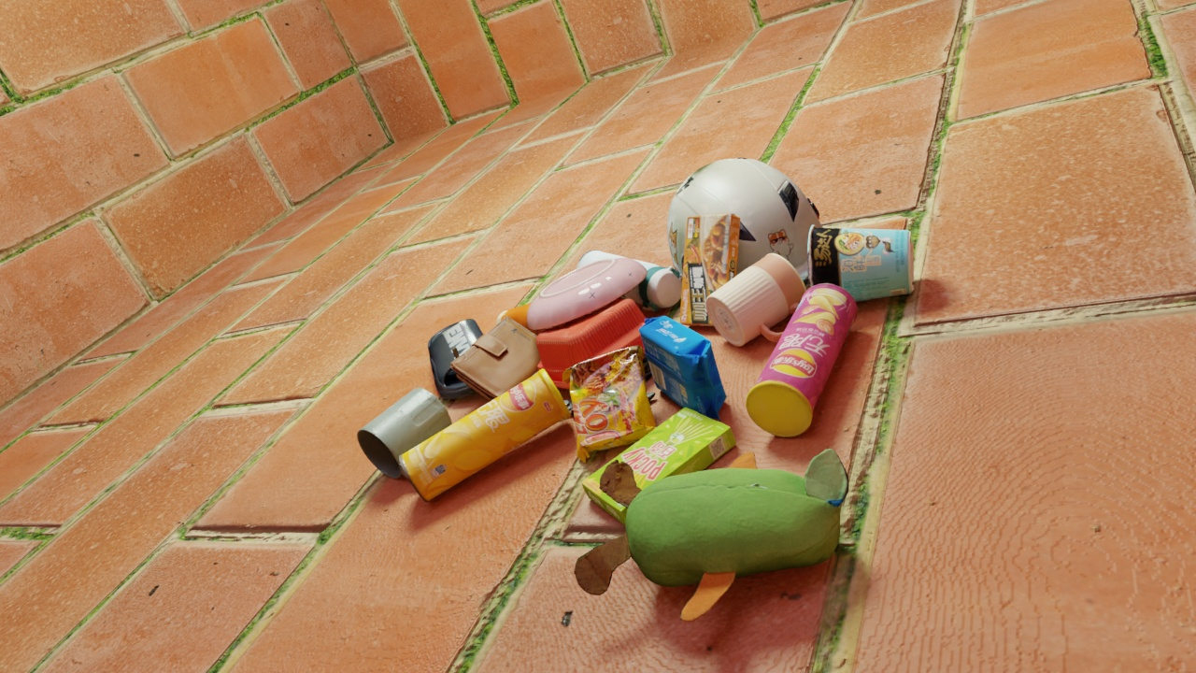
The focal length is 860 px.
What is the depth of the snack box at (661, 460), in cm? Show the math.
Edges: (599, 506), (718, 421)
Physical span across the view: about 16.1 cm
Apparent span = sqrt((718 - 599)^2 + (506 - 421)^2) = 146 px
Distance from the camera = focal length * physical span / apparent span = 860 * 16.1 / 146 = 94.8 cm
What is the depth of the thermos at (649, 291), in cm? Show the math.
Edges: (577, 266), (681, 293)
Physical span across the view: about 17.0 cm
Apparent span = sqrt((681 - 577)^2 + (293 - 266)^2) = 107 px
Distance from the camera = focal length * physical span / apparent span = 860 * 17.0 / 107 = 136.6 cm
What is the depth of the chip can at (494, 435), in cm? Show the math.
Edges: (410, 481), (558, 389)
Physical span across the view: about 22.0 cm
Apparent span = sqrt((558 - 410)^2 + (481 - 389)^2) = 174 px
Distance from the camera = focal length * physical span / apparent span = 860 * 22.0 / 174 = 108.7 cm
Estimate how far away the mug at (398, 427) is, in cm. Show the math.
Edges: (371, 462), (437, 397)
Physical span across the view: about 12.7 cm
Apparent span = sqrt((437 - 371)^2 + (462 - 397)^2) = 93 px
Distance from the camera = focal length * physical span / apparent span = 860 * 12.7 / 93 = 117.4 cm
